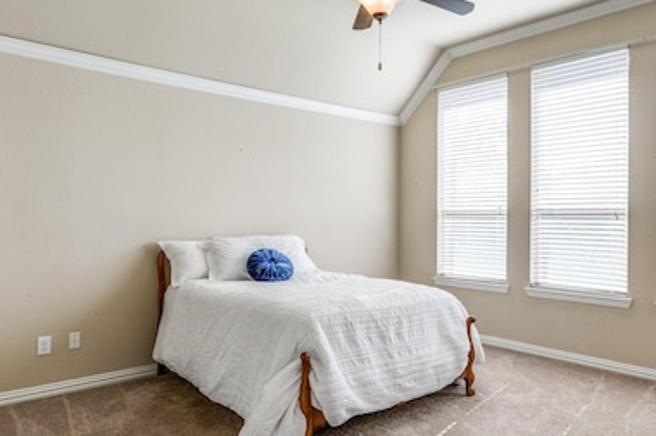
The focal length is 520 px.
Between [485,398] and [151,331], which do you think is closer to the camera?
[485,398]

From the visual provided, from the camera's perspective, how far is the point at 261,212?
4671 mm

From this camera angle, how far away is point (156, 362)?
160 inches

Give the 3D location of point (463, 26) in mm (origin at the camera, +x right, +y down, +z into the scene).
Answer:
(1201, -1680, 4422)

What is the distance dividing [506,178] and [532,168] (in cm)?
28

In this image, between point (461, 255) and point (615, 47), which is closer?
point (615, 47)

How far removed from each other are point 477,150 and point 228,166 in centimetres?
229

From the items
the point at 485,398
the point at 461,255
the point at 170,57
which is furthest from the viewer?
the point at 461,255

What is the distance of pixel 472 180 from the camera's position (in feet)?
15.9

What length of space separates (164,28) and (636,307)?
13.1ft

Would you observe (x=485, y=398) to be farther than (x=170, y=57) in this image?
No

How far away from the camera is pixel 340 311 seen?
2845 millimetres

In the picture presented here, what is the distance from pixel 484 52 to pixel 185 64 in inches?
105

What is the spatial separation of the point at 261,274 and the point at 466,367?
5.24ft

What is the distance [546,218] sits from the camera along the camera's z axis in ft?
13.8

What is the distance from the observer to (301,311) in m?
2.78

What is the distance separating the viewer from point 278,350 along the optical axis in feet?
8.91

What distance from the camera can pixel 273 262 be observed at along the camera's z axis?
3.94 meters

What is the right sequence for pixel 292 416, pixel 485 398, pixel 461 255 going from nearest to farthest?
pixel 292 416 → pixel 485 398 → pixel 461 255

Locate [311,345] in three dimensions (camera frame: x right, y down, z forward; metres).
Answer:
(-0.07, 0.64, 2.63)

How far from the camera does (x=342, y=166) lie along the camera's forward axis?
5.20 m

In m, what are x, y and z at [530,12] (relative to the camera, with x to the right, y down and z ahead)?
(1.67, -1.68, 4.06)

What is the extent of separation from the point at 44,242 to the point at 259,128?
1.89 m
